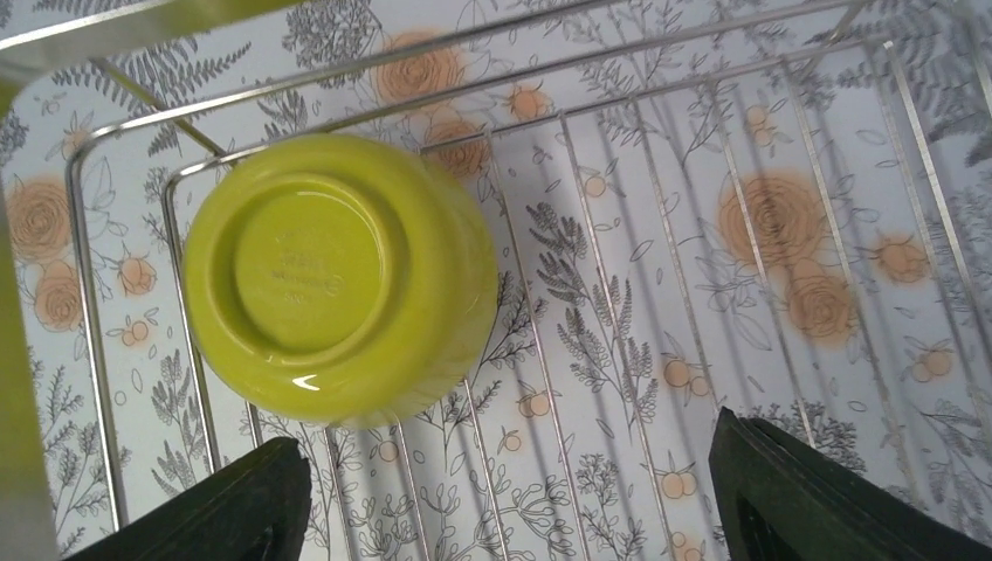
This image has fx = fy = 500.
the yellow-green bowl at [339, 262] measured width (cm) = 10
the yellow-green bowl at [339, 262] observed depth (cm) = 15
